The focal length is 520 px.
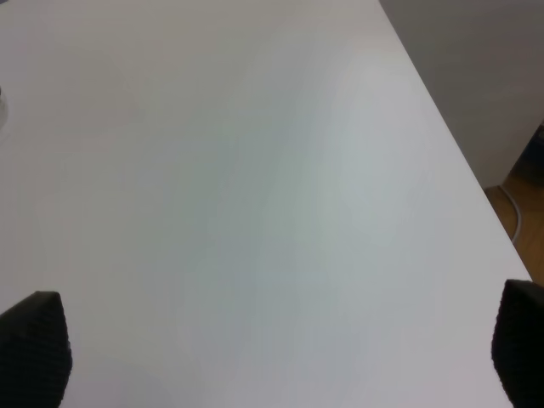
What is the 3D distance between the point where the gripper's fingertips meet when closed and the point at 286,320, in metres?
0.245

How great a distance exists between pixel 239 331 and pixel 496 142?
3.166 ft

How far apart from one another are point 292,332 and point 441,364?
0.328ft

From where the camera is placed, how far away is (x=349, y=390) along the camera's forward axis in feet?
1.089

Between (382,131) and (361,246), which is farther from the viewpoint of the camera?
(382,131)

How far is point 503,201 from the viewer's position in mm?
1465

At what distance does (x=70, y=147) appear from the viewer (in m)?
0.452

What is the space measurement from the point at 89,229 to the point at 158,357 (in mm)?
121

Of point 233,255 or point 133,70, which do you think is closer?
point 233,255

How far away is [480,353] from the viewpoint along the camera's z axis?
352 millimetres

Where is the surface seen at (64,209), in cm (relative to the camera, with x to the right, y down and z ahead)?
(-16.5, 0.4, 41.0)

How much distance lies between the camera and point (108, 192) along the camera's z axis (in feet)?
1.386

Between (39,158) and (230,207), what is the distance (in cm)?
17.0

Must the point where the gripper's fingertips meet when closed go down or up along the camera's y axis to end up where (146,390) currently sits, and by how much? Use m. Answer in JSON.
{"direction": "down", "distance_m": 0.086}

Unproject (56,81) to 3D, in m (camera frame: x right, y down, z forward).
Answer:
(-0.211, -0.119, 0.507)

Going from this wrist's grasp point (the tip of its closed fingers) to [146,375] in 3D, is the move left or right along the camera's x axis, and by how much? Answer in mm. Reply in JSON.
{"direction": "left", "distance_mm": 83}

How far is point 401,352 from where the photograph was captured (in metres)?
0.350

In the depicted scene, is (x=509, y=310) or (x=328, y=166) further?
(x=328, y=166)

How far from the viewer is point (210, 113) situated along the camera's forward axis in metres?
0.488

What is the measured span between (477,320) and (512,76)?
720 mm

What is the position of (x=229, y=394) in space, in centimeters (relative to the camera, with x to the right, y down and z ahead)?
(-2.8, 11.9, 32.6)

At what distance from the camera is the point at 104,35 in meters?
0.556

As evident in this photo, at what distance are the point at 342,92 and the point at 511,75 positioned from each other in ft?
1.875

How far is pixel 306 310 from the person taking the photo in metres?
0.365

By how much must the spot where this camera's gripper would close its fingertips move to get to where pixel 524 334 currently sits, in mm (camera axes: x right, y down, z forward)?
(52, -2, -6)

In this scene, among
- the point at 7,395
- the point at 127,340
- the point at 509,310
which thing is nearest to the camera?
the point at 7,395

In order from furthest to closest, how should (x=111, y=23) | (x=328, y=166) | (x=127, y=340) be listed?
1. (x=111, y=23)
2. (x=328, y=166)
3. (x=127, y=340)
